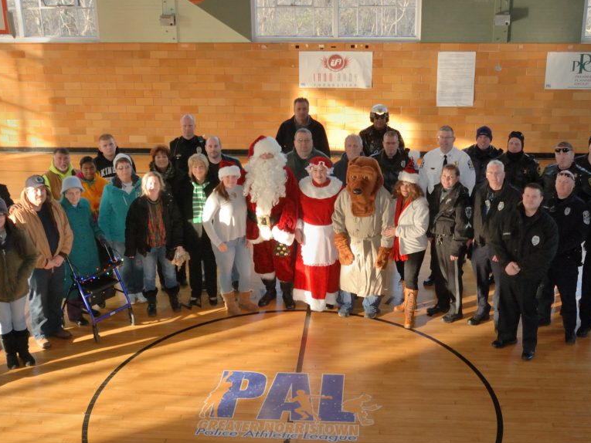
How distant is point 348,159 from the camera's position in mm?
6851

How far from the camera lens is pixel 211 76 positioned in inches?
533

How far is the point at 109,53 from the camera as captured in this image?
13568mm

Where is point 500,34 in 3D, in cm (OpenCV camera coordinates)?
(409, -374, 1266)

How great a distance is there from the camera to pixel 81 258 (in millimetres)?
6217

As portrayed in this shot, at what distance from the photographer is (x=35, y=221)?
5.61 metres

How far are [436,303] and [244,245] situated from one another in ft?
6.98

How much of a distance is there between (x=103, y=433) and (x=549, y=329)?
4.23 metres

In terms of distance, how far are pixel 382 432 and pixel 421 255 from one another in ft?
6.80

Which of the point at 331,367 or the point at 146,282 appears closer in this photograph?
the point at 331,367

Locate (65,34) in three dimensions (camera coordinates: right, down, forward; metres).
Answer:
(-4.94, -4.02, 13.73)

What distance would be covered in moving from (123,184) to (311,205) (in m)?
1.97

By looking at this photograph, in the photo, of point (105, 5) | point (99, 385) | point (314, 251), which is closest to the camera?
point (99, 385)

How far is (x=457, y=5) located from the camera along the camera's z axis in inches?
497

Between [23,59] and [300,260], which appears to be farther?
[23,59]

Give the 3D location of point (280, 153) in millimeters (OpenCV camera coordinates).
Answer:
(-145, -677, 6302)

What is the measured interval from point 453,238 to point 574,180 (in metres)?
1.19

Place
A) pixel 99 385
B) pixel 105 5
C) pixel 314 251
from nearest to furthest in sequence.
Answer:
pixel 99 385 → pixel 314 251 → pixel 105 5

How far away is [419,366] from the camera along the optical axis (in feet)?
18.2

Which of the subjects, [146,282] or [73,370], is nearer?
[73,370]

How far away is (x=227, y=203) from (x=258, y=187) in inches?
13.4

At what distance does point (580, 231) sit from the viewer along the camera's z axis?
551 centimetres

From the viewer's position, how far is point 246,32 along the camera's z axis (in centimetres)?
1323
